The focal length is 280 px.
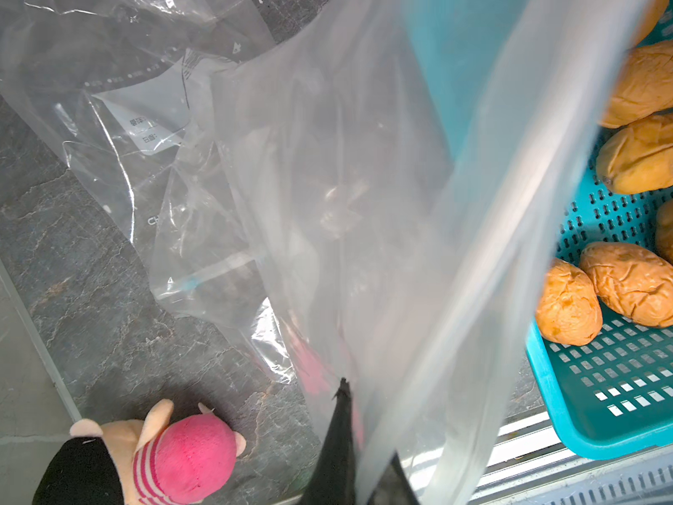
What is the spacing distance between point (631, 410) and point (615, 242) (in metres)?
0.130

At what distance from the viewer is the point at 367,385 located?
0.297ft

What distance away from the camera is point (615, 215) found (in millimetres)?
256

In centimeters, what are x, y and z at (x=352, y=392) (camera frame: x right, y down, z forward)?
(0.5, 4.0, 8.8)

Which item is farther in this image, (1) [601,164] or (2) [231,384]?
(2) [231,384]

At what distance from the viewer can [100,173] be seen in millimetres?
330

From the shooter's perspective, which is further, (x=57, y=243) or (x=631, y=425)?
(x=57, y=243)

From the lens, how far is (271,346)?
1.099ft

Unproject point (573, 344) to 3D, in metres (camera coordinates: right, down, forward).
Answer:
(0.219, 0.080, 0.245)

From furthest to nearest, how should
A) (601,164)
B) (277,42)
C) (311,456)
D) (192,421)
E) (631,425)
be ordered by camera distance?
(311,456), (192,421), (277,42), (601,164), (631,425)

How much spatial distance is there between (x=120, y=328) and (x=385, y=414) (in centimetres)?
39.1

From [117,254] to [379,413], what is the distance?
375 mm

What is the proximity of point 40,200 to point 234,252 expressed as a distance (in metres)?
0.233

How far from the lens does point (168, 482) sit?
29.6cm

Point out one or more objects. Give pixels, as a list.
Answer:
- zipper bag (393, 218)

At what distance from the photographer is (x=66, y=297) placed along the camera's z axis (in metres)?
0.364

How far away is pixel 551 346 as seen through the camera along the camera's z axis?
27.1 centimetres

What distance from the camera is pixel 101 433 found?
0.324 m
